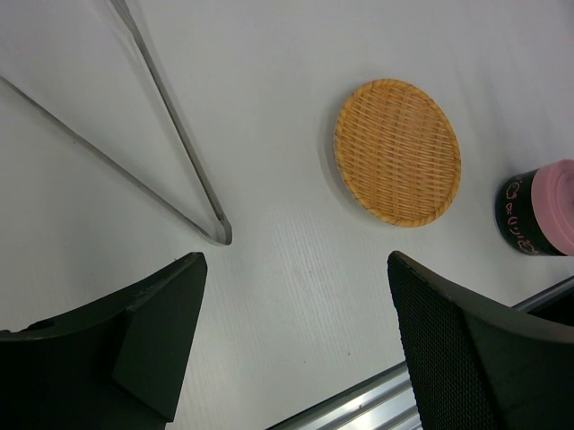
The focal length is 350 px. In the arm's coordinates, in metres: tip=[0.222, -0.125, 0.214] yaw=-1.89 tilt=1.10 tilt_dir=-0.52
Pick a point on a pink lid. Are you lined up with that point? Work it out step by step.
Pink lid: pixel (552, 183)
Going straight down, the gripper lands at: (218, 273)
Error right in the picture ≈ 0.390 m
Error up in the picture ≈ 0.112 m
Picture right, in the arm's axes = (cos(yaw), sin(yaw)) = (cos(-1.89), sin(-1.89)) = (-0.314, -0.949)
Picture up, in the arm's axes = (-sin(yaw), cos(yaw)) = (0.949, -0.314)
Move = error right * picture right + error up * picture up = 0.390 * (-0.314, -0.949) + 0.112 * (0.949, -0.314) = (-0.016, -0.405) m
Goal = tip + move = (0.222, -0.125) + (-0.016, -0.405) = (0.206, -0.530) m
Length of the move = sqrt((-0.016)^2 + (-0.405)^2) = 0.405 m
Lined up (within 0.02 m)? 0.405 >= 0.02, so no
